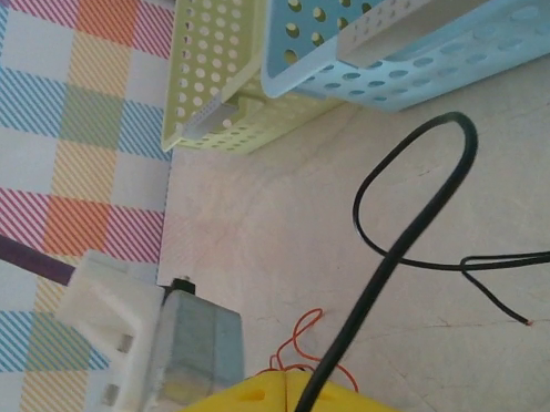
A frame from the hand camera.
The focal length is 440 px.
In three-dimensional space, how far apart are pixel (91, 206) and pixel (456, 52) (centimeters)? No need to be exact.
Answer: Looks like 62 centimeters.
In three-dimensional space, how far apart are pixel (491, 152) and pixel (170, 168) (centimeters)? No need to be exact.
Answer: Looks like 55 centimeters.
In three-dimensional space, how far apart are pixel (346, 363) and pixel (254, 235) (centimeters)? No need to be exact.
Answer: Looks like 16 centimeters.
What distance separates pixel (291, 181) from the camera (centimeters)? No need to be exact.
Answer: I'd estimate 36 centimeters.
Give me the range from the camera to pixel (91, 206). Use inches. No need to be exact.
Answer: 27 inches from the camera.
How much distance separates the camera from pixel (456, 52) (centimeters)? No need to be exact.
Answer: It's about 18 centimeters away.
